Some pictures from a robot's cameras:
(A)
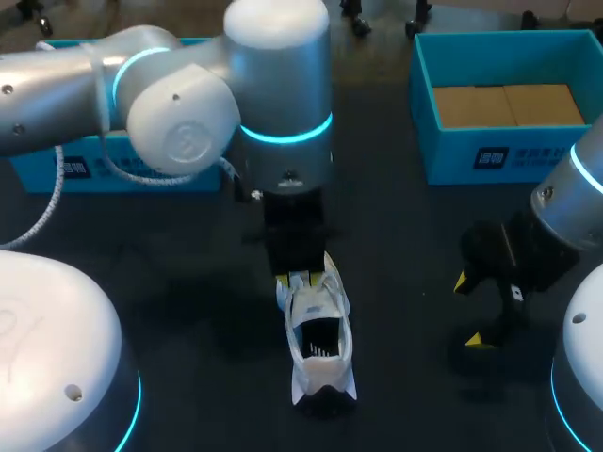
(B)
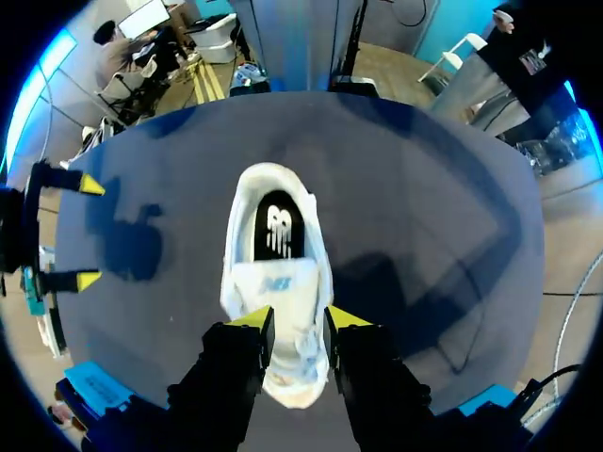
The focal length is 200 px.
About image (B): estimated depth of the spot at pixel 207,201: 27.4 centimetres
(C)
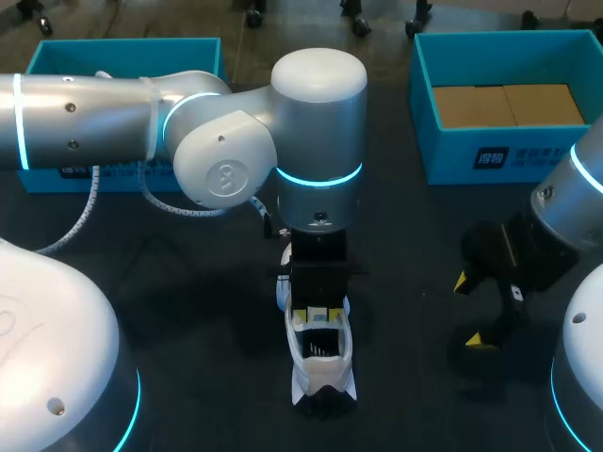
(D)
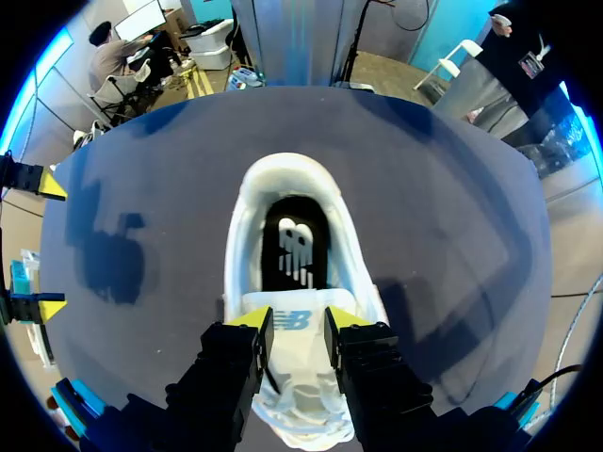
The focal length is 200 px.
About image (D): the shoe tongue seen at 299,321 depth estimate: 11.3 centimetres
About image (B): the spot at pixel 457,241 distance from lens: 25.2 centimetres
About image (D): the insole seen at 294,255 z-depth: 16.0 centimetres
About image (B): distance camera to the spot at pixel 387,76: 118.3 centimetres
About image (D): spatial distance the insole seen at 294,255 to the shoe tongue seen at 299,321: 5.9 centimetres
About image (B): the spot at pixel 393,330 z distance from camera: 23.8 centimetres
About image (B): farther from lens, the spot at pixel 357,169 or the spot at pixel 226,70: The spot at pixel 226,70
